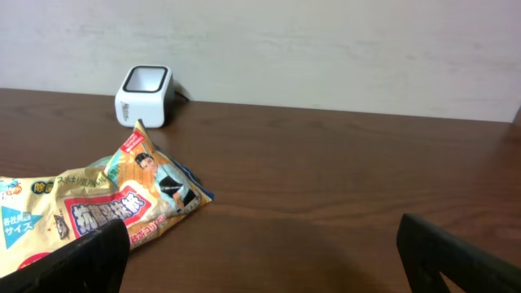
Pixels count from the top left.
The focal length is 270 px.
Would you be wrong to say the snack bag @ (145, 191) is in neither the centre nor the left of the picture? yes
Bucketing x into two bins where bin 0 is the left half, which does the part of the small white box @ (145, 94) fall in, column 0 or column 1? column 0
